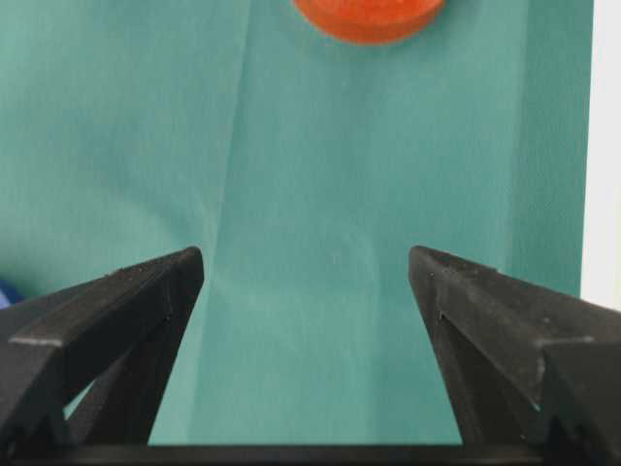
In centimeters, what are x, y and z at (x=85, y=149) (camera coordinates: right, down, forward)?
(-8.9, -3.7, 25.5)

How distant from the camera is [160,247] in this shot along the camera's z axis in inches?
9.86

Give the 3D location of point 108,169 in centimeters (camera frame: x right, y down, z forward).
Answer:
(-8.0, -2.9, 25.4)

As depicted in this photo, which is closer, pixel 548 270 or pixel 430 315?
pixel 430 315

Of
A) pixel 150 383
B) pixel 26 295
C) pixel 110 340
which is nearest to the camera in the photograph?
pixel 110 340

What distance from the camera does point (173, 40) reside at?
0.26 m

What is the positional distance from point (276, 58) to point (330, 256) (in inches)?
3.39

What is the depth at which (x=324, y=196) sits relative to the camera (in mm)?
255

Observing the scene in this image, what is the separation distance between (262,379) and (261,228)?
0.194 feet

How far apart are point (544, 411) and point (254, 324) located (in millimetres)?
171

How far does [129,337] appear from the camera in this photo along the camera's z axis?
0.11 m

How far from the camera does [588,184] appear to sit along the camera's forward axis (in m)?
0.26

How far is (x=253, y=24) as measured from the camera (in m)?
0.27

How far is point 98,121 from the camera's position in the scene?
0.844 ft

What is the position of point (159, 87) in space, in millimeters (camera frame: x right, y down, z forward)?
(-61, -64, 260)

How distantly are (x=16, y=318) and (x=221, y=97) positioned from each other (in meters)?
0.18

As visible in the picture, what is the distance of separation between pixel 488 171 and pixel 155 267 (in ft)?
0.55

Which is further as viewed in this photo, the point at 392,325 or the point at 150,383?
the point at 392,325

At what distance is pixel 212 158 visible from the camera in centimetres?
25.6

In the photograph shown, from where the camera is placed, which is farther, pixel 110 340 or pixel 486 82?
pixel 486 82

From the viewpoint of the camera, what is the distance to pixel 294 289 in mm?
250

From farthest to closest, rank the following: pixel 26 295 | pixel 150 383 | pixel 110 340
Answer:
pixel 26 295 → pixel 150 383 → pixel 110 340

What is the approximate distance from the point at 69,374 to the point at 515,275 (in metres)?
0.20
